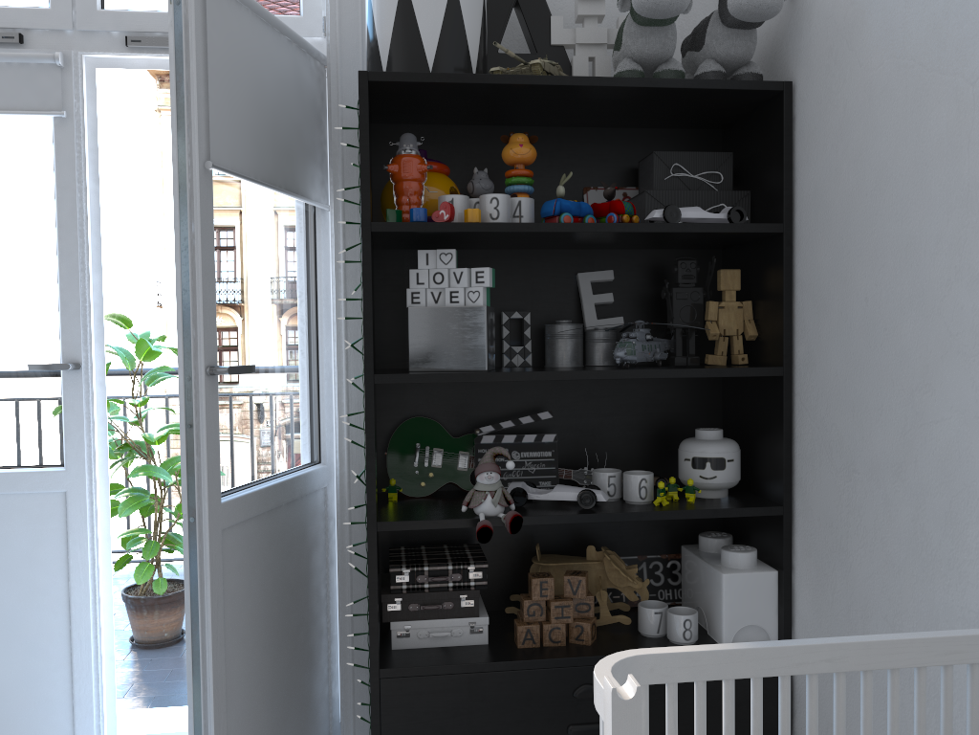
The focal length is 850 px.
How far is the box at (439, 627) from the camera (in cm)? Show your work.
Edge pixels: (390, 624), (488, 618)
Actual size ≈ 22.4 cm
Size in the image = sqrt((488 - 390)^2 + (624 - 618)^2) = 98 px
Depth = focal length * actual size / size in the image = 850 * 22.4 / 98 = 194.3 cm
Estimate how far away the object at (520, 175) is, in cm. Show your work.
Edge pixels: (519, 132), (519, 222)
Actual size ≈ 19.7 cm
Size in the image = 222 - 132 = 90 px
Depth = focal length * actual size / size in the image = 850 * 19.7 / 90 = 186.1 cm
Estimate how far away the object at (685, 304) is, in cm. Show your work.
Edge pixels: (691, 258), (676, 366)
Actual size ≈ 25.4 cm
Size in the image = sqrt((691 - 676)^2 + (366 - 258)^2) = 109 px
Depth = focal length * actual size / size in the image = 850 * 25.4 / 109 = 198.1 cm
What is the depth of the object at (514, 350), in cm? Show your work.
Edge pixels: (516, 311), (517, 369)
Actual size ≈ 14.0 cm
Size in the image = sqrt((517 - 516)^2 + (369 - 311)^2) = 58 px
Depth = focal length * actual size / size in the image = 850 * 14.0 / 58 = 205.2 cm
